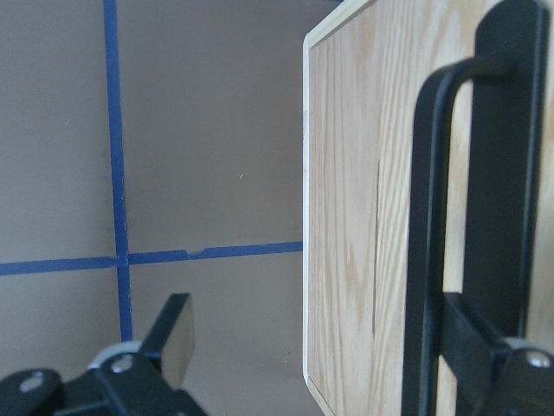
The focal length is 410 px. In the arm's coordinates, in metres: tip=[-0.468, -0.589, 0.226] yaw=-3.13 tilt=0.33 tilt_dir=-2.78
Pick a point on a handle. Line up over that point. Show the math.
Handle: at (423, 243)
Where the gripper would land: (228, 227)
Gap right in the picture ~ 0.029 m
Gap up in the picture ~ 0.027 m (as if seen from straight overhead; perspective puts the point's pixel below the landing spot)
Picture right, in the arm's axes = (cos(yaw), sin(yaw)) = (cos(-3.13), sin(-3.13)) = (-1.000, -0.012)
Picture up, in the arm's axes = (-sin(yaw), cos(yaw)) = (0.012, -1.000)
Move = gap right * picture right + gap up * picture up = 0.029 * (-1.000, -0.012) + 0.027 * (0.012, -1.000) = (-0.029, -0.027) m
Target = tip + move = (-0.468, -0.589) + (-0.029, -0.027) = (-0.497, -0.616) m
Length of the move = sqrt((-0.029)**2 + (-0.027)**2) = 0.040 m
Lined up before moving (within 0.02 m)? 0.040 >= 0.02, so no
